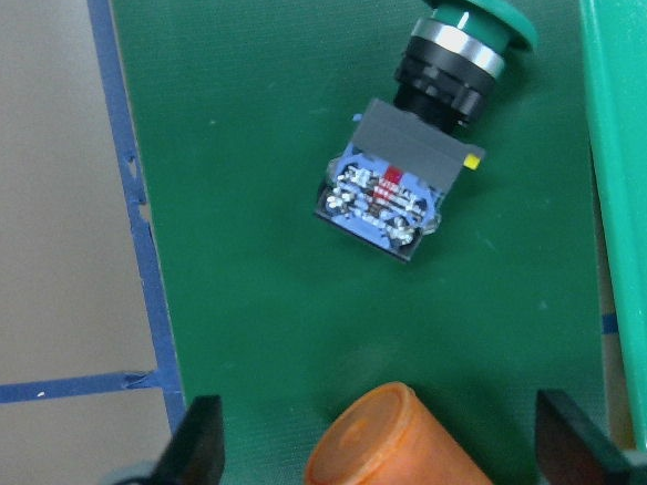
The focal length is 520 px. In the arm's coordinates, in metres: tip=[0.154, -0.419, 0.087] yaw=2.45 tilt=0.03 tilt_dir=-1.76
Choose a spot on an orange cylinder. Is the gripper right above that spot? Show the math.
Orange cylinder: at (396, 441)
Spot straight below the gripper: (373, 381)
Error right in the image: about 0.006 m
Error up in the image: about -0.007 m
Image right, in the arm's axes = (cos(yaw), sin(yaw)) = (cos(2.45), sin(2.45)) = (-0.770, 0.638)
Image up, in the arm's axes = (-sin(yaw), cos(yaw)) = (-0.638, -0.770)
Move = error right * image right + error up * image up = 0.006 * (-0.770, 0.638) + (-0.007) * (-0.638, -0.770) = (0.000, 0.009) m
Target = tip + move = (0.154, -0.419) + (0.000, 0.009) = (0.154, -0.410) m
Length of the move = sqrt(0.000^2 + 0.009^2) = 0.009 m
Lined up (within 0.02 m)? 0.009 < 0.02, so yes
